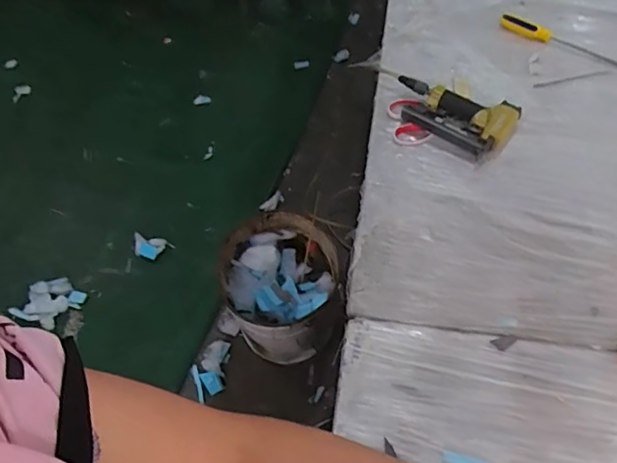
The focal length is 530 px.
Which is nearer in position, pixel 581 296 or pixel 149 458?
pixel 149 458

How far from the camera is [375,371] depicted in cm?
83.0

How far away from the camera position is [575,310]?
85.4 cm

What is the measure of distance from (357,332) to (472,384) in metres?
0.19

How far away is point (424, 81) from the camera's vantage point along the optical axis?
3.527 feet

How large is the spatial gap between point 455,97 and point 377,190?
26.2cm

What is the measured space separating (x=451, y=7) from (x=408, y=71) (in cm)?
23.3

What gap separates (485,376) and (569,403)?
0.12m

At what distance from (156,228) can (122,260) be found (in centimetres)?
15.2

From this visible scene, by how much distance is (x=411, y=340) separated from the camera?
2.796 ft

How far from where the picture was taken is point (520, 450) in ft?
2.50

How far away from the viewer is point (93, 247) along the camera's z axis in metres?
1.68

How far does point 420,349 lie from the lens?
84.3 centimetres

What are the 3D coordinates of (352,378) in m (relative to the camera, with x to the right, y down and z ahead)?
(0.069, 0.229, 0.831)

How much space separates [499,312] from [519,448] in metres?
0.20

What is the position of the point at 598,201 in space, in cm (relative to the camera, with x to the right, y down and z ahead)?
(51.7, -5.4, 94.8)

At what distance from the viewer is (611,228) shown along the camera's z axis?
91.0cm

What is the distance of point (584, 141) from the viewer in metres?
1.04

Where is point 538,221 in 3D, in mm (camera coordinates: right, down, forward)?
(407, -18, 940)

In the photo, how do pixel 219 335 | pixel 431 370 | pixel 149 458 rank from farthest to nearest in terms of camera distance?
pixel 219 335
pixel 431 370
pixel 149 458

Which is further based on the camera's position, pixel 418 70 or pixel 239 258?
pixel 239 258

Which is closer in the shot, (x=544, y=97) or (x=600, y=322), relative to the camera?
(x=600, y=322)

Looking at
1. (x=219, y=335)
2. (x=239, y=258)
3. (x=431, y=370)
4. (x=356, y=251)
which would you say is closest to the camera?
(x=431, y=370)
